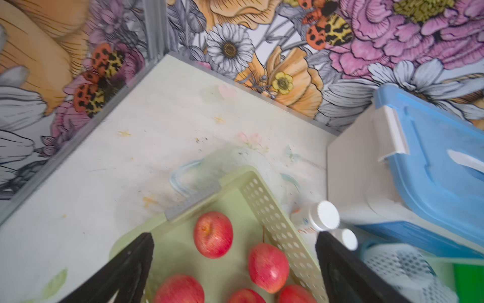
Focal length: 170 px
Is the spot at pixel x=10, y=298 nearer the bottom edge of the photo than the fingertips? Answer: yes
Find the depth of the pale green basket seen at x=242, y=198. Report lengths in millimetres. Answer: 328
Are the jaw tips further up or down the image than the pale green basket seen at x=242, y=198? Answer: down
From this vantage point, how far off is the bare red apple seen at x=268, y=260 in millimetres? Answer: 243
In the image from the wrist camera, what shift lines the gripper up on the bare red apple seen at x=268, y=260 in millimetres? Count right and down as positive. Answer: 45, 157
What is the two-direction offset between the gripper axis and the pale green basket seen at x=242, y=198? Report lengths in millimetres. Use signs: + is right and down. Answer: 11, 143
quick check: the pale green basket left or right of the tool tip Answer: right
